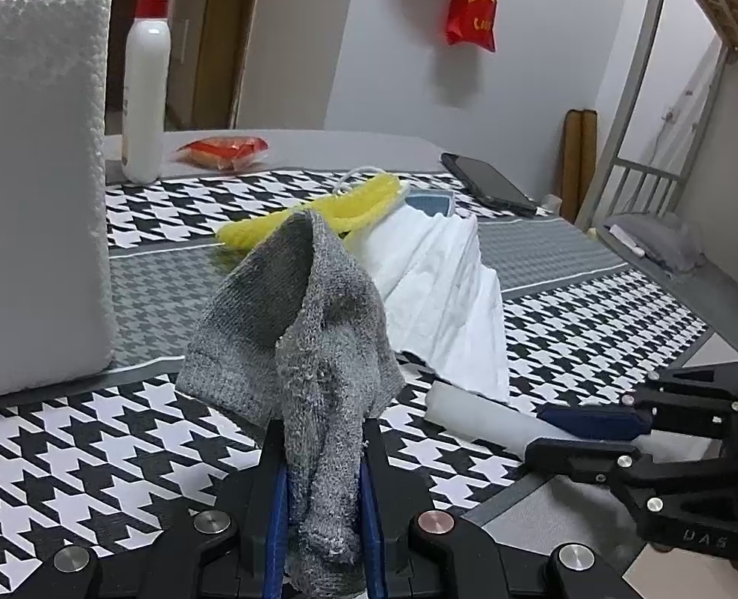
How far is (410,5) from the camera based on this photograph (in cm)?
131.3

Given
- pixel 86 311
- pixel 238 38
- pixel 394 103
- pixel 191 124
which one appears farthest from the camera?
pixel 191 124

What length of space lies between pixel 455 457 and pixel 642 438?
134 millimetres

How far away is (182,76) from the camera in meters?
2.748

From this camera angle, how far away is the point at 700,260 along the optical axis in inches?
63.06

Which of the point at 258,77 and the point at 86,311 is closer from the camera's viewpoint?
the point at 86,311

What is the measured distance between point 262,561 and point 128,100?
370 mm

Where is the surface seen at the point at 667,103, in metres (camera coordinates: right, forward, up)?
(1.524, 1.819, 0.979)

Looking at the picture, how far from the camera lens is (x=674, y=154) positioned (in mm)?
1860

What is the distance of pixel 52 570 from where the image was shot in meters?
0.054

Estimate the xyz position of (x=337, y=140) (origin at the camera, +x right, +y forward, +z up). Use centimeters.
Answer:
(-4.0, 59.2, 21.2)

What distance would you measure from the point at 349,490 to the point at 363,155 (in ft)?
1.700

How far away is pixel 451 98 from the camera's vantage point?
163.9 centimetres

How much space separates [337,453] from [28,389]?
0.160 meters

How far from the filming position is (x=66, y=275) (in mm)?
146

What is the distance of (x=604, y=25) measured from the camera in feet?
6.050

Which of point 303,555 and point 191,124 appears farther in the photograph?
point 191,124

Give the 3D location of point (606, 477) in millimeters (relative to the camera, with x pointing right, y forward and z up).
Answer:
(106, 174, -76)

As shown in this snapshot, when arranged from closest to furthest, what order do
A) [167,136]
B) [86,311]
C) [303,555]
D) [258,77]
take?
[303,555]
[86,311]
[167,136]
[258,77]

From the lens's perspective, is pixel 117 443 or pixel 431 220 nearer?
pixel 117 443

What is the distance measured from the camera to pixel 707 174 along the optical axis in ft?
5.721

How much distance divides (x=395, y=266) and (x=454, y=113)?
5.266 feet

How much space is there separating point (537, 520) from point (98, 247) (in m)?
0.212
